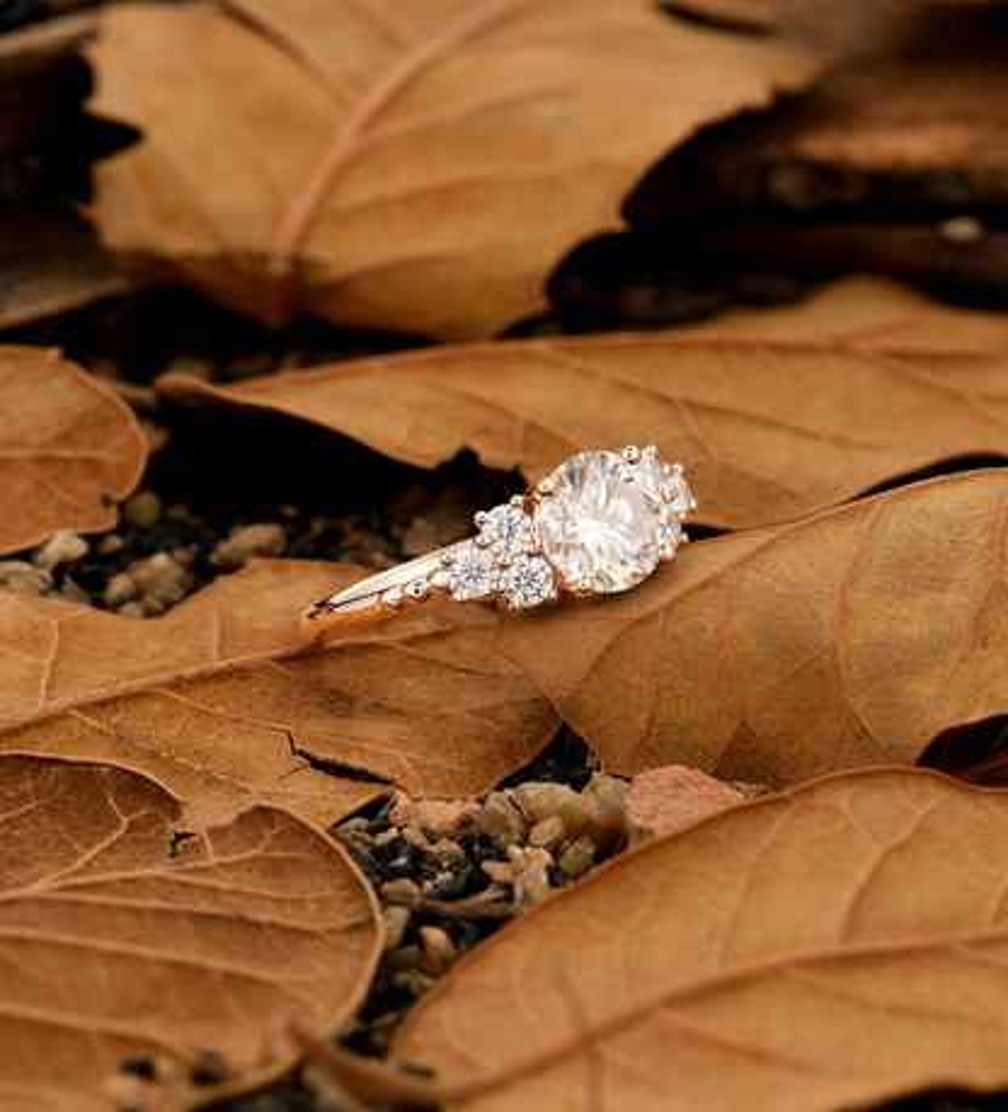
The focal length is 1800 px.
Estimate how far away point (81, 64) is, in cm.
10.6
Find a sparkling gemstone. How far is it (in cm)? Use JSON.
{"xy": [602, 522], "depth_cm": 8.3}
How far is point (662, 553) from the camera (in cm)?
8.0
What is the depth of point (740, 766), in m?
0.076
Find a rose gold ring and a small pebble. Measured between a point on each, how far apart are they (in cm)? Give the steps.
Rose gold ring: pixel (536, 543), depth ≈ 8.3 cm
Small pebble: pixel (432, 815), depth ≈ 7.6 cm
Gap in the image plane ≈ 1.2 cm
Depth gap = 8.3 − 7.6 = 0.7 cm
Straight-line distance = √(gap in the image plane² + depth gap²) = √(1.2² + 0.7²) = 1.4 cm
